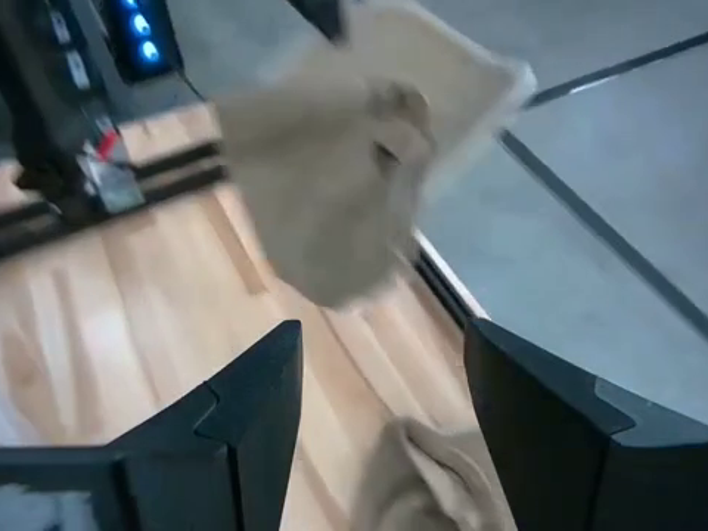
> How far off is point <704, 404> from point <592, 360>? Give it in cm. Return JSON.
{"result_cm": 32.9}
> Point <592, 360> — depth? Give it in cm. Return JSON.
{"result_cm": 148.3}
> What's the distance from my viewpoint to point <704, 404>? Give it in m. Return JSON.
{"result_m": 1.418}
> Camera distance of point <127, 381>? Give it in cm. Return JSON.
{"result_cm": 53.6}
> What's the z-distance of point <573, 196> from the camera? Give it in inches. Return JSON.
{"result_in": 74.0}
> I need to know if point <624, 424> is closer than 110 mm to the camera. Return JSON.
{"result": true}
